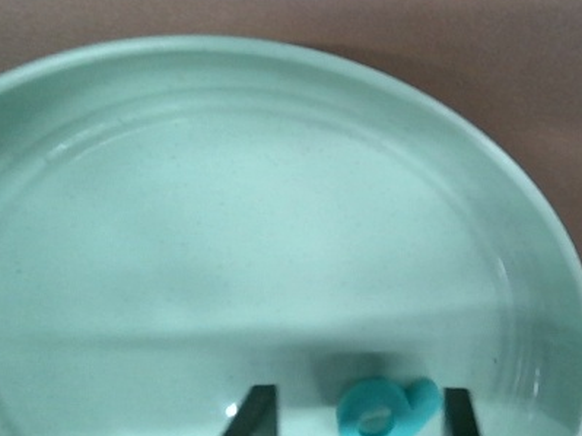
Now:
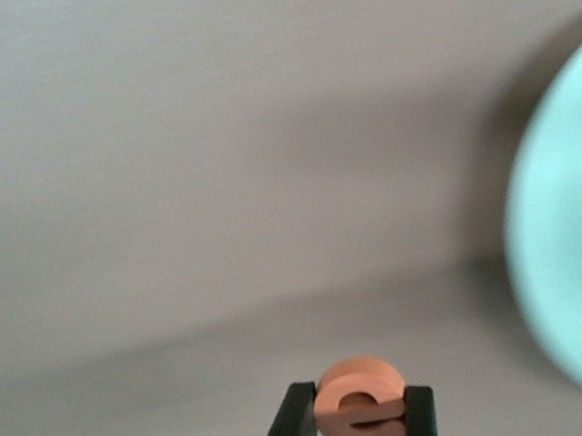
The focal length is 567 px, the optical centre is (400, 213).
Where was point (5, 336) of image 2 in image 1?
out of view
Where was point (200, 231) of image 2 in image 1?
out of view
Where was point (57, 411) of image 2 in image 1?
out of view
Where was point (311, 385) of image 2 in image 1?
on the gripper
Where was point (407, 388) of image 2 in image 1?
on the gripper
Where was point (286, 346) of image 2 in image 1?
out of view
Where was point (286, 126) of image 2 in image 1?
out of view
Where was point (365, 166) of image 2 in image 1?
out of view
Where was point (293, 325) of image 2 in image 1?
out of view
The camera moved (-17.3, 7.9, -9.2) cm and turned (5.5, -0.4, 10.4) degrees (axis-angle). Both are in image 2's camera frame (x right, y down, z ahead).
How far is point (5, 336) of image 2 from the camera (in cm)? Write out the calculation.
Match in image 1: out of view, so can't triangulate
Estimated depth ≈ 23.3 cm
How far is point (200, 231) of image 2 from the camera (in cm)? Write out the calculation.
Match in image 1: out of view, so can't triangulate
Estimated depth ≈ 23.3 cm
